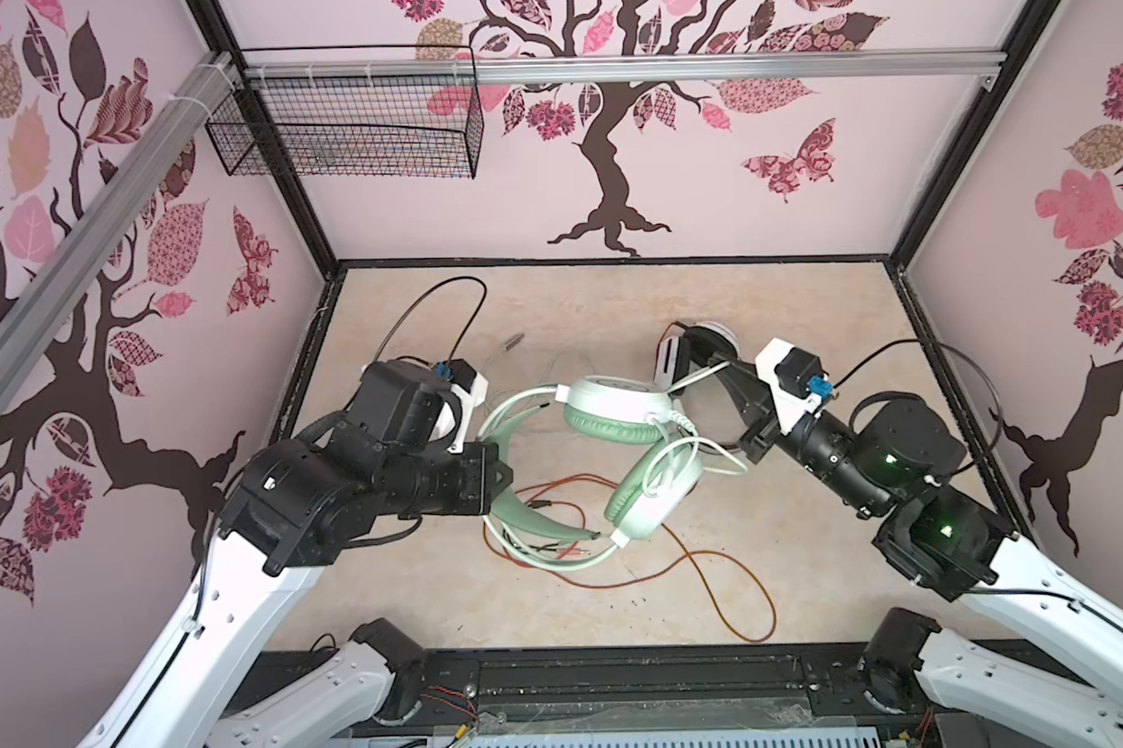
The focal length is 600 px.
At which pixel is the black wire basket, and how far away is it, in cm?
(353, 112), 96.2 cm
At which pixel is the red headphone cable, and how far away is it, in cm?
(690, 559), 86.2 cm
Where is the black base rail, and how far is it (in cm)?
(462, 687), 75.2 cm
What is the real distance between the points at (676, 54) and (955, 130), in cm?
52.5
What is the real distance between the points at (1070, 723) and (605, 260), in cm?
95.3
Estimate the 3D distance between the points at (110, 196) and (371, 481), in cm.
51.7
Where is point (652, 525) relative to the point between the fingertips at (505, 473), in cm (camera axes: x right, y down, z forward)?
14.7, 1.1, -13.0
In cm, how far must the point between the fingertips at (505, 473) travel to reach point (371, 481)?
22.0
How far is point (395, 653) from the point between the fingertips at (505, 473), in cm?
22.7
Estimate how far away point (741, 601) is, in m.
0.826
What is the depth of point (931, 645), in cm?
64.6
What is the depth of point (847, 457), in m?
0.543
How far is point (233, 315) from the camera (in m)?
0.949
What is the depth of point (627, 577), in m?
0.848
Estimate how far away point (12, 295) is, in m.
0.586
